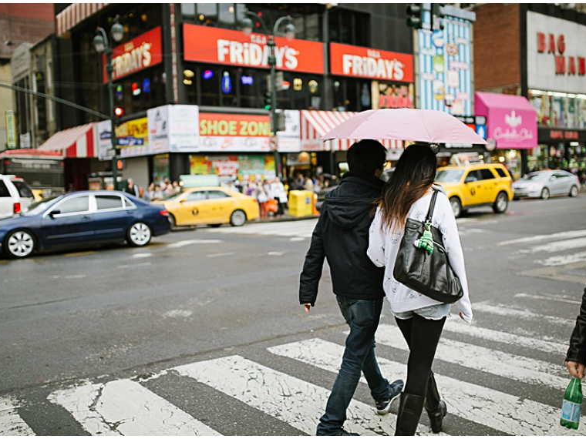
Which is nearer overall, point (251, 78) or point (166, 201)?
point (166, 201)

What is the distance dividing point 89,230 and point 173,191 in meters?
9.25

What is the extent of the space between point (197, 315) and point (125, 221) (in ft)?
25.1

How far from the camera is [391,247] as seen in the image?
328cm

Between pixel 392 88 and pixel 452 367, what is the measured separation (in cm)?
3063

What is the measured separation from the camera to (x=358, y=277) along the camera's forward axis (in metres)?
3.47

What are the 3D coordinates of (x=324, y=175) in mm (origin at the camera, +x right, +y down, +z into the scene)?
(1615, -2239, 29296)

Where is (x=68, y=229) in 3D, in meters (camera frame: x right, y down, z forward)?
(-5.11, 0.24, 13.18)

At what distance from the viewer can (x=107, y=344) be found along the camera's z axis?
19.2ft

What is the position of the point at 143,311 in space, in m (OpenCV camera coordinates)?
(-1.88, 1.16, 7.29)

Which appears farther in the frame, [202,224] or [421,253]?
[202,224]

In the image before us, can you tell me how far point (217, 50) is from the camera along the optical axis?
2711 centimetres

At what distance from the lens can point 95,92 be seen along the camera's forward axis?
34.3 m

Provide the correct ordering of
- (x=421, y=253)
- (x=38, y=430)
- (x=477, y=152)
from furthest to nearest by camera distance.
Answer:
1. (x=477, y=152)
2. (x=38, y=430)
3. (x=421, y=253)

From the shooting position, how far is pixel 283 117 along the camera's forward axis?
23563 millimetres

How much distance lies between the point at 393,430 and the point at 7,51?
65.0m

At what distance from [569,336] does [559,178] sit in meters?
26.4

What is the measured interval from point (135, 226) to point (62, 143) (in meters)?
23.1

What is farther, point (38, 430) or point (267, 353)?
point (267, 353)

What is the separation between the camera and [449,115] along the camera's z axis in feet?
11.7

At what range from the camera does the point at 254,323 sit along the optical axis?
6617 millimetres

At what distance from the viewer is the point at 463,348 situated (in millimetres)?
5526

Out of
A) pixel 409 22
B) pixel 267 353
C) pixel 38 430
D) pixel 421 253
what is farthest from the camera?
pixel 409 22
